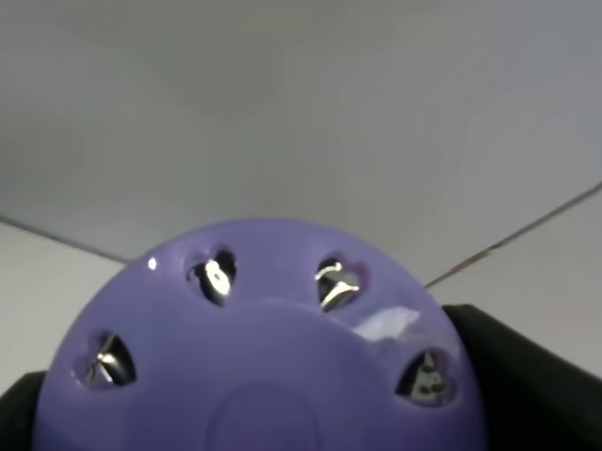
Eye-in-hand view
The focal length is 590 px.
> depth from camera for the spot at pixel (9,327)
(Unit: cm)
43.2cm.
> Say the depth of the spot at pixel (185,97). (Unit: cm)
30.2cm.
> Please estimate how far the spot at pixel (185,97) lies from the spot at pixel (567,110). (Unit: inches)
7.6in.
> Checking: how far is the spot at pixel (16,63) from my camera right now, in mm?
296mm.
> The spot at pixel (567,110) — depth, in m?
0.299m.
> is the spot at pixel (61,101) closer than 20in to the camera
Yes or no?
Yes.
